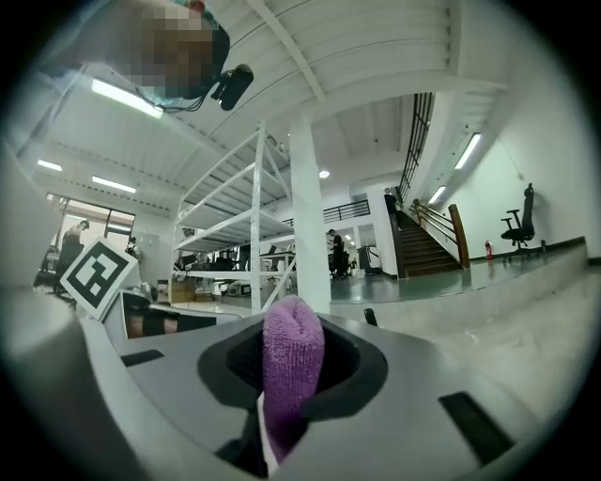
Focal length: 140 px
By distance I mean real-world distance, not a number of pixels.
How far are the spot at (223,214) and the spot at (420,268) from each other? That's roughly 347 centimeters.
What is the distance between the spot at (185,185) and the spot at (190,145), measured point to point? About 146 centimeters.
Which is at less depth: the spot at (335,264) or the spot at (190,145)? The spot at (190,145) is the nearer one.
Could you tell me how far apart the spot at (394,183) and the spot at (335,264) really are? About 451 centimeters, straight-line.
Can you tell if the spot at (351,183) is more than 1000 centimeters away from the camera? Nope.
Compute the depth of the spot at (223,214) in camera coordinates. About 180 centimeters from the camera.
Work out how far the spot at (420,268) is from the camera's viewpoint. Close to 220 centimeters.
